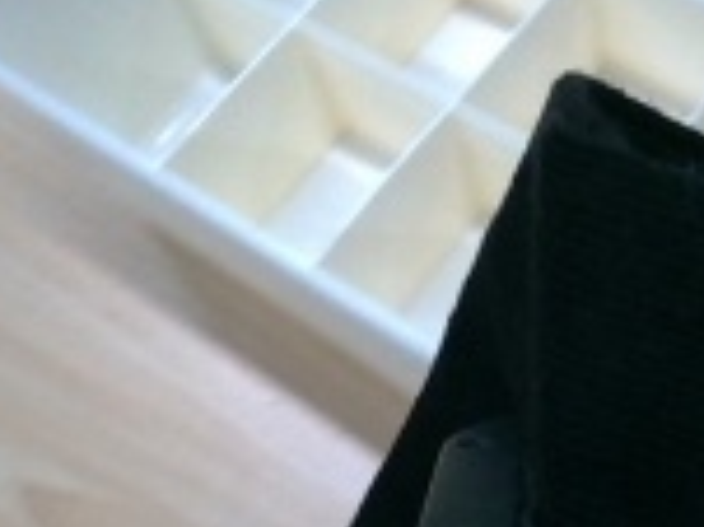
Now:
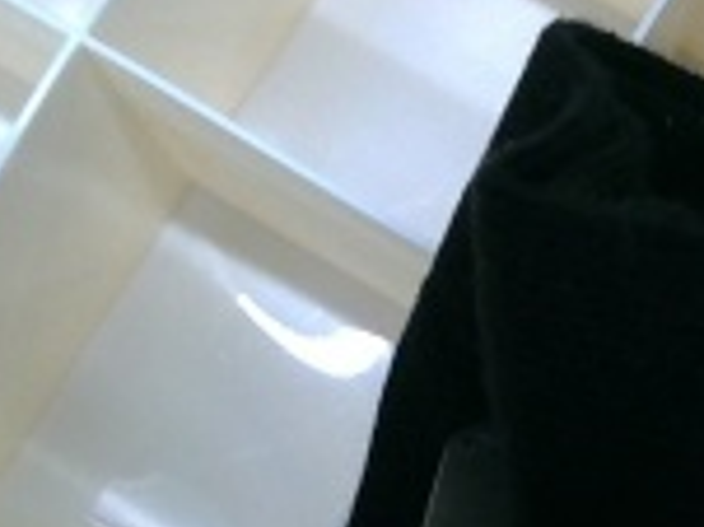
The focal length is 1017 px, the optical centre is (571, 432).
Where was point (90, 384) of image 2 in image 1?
hidden
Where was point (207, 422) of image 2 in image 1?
hidden
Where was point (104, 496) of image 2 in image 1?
hidden
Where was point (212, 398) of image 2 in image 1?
hidden
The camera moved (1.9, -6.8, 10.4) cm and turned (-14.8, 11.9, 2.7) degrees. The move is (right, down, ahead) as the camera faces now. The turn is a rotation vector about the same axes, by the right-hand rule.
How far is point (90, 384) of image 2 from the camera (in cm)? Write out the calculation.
Same point in image 1: hidden, so can't triangulate
Depth by eye ≈ 16.1 cm
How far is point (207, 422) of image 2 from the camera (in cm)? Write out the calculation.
Same point in image 1: hidden, so can't triangulate
Depth by eye ≈ 16.2 cm
